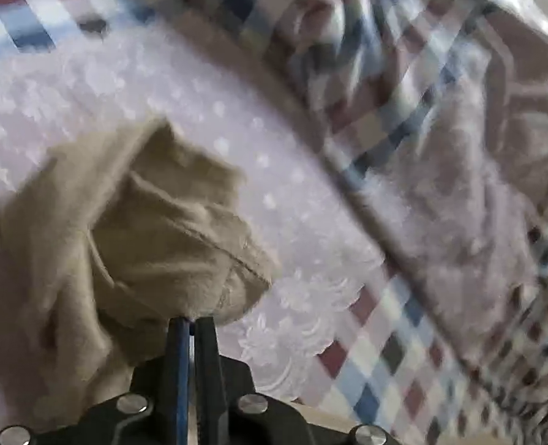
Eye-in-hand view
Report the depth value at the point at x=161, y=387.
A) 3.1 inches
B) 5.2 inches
A
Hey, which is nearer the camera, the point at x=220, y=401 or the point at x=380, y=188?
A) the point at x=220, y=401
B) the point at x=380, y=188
A
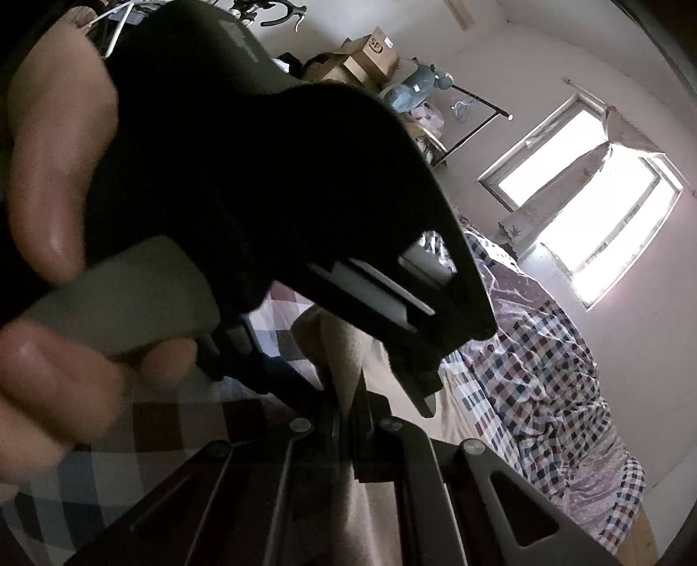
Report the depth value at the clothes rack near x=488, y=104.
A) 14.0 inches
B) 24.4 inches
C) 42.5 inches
C
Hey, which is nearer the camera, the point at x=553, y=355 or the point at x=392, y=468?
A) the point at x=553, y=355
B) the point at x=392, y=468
B
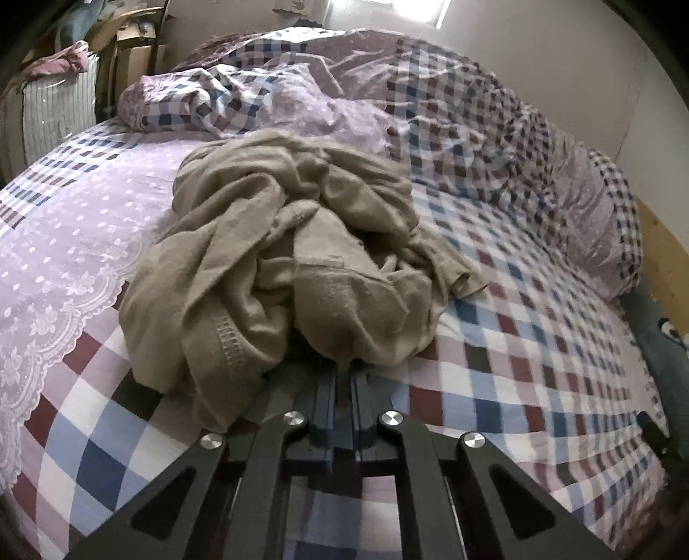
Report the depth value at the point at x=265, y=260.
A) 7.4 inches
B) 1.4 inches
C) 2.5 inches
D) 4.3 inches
D
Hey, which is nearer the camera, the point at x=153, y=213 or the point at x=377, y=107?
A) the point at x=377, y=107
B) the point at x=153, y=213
B
